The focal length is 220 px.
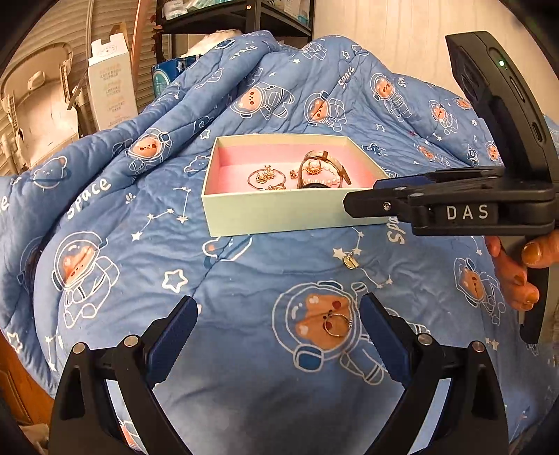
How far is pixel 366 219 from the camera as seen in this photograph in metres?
0.220

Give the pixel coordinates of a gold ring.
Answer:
(335, 323)

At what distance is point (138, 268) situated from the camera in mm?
159

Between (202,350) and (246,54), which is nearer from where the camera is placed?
(202,350)

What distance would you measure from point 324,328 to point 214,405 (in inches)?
3.65

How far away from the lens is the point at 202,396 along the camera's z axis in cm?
9.7

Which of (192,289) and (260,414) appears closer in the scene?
(260,414)

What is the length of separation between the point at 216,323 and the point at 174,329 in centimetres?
6.1

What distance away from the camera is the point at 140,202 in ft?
0.726

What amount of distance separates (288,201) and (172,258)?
116 millimetres

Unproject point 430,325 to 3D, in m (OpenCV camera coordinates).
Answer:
(0.129, 0.076, 0.138)

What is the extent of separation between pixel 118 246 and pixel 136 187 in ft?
0.382

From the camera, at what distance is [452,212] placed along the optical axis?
7.0 cm

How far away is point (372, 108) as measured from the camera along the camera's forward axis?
41.3cm

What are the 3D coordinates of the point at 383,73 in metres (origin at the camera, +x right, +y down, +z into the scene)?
(0.256, -0.397, 0.364)

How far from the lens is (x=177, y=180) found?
0.265 meters

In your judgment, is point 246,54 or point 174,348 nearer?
point 174,348

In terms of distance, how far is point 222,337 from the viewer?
132mm

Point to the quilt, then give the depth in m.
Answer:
[245, 280], 0.169 m
